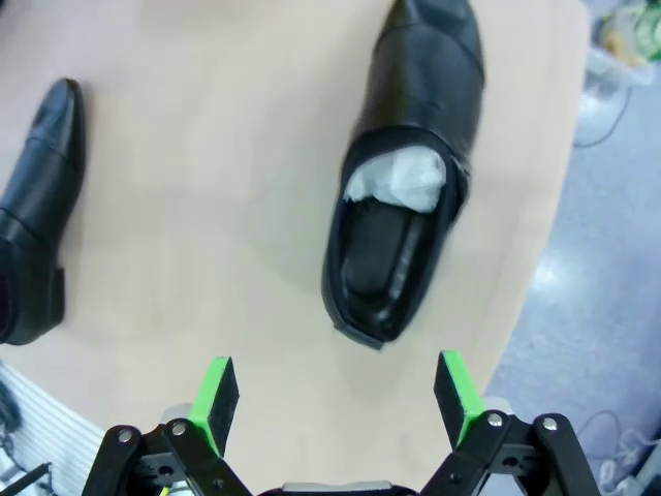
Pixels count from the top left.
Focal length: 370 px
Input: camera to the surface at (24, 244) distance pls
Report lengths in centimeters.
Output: 25.8
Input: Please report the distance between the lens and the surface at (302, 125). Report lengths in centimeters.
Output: 28.1
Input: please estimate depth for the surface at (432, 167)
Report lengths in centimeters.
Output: 20.2
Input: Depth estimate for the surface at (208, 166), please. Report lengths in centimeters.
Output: 29.7
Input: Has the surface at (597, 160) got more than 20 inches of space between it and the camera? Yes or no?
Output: yes
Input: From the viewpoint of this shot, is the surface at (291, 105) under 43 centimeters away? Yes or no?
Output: yes
